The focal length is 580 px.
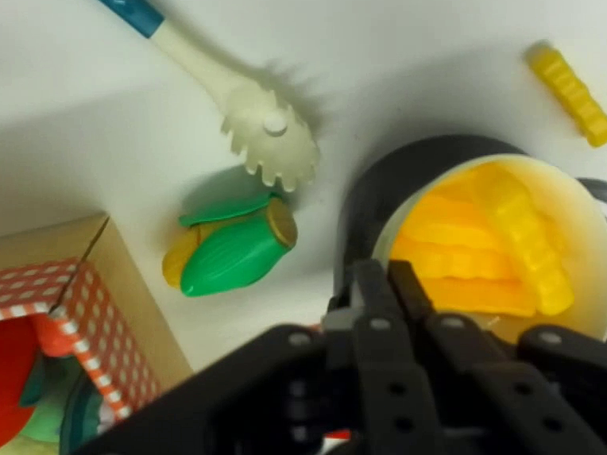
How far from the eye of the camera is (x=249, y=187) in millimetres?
306

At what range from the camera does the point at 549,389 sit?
0.101m

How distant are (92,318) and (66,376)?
0.082 metres

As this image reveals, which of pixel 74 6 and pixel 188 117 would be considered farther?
pixel 188 117

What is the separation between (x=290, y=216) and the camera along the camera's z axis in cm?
29.8

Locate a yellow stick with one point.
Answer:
(572, 95)

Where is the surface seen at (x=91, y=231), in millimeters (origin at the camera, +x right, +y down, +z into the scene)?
(-110, 2, 298)

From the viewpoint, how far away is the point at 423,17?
0.830ft

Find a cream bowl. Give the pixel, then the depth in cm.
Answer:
(593, 267), 19.1 cm

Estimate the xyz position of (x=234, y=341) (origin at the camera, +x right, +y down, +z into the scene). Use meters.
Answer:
(-0.045, 0.074, 0.378)

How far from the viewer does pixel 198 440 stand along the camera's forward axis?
0.302ft

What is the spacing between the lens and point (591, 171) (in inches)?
11.66

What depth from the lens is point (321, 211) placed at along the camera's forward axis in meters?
0.314

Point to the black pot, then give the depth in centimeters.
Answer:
(388, 190), 26.0 centimeters

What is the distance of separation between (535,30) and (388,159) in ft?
0.273

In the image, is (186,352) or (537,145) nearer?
(537,145)

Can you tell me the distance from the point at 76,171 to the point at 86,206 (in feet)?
0.075

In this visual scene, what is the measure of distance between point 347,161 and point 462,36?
0.078m

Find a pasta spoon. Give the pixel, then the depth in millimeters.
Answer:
(269,125), 271 millimeters

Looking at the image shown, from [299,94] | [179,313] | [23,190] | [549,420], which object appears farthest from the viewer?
[179,313]

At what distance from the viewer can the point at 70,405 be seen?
0.992ft
